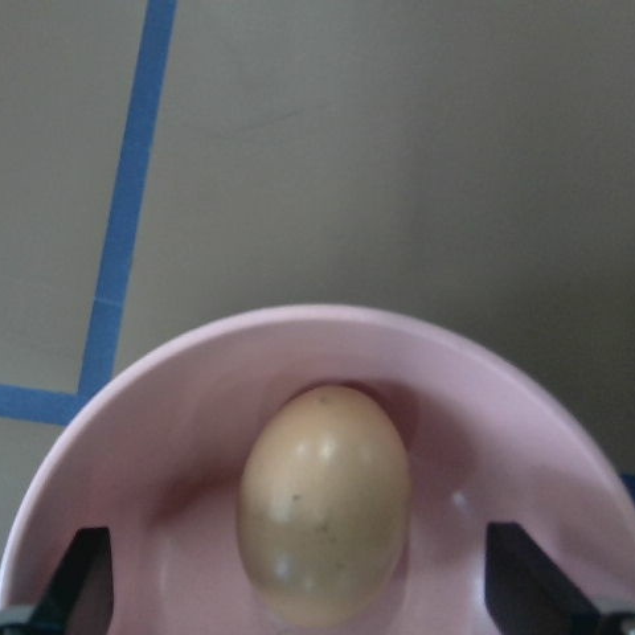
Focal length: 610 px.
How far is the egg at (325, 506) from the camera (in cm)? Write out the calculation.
Real span ≈ 4.2 cm
Edges: (237, 506), (408, 506)
Span in pixels = 408 - 237 = 171 px
Distance = focal length × real span / span in pixels = 610 × 4.2 / 171 = 15.0 cm
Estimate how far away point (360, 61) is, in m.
0.199
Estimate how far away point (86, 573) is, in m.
0.121
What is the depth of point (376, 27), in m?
0.200
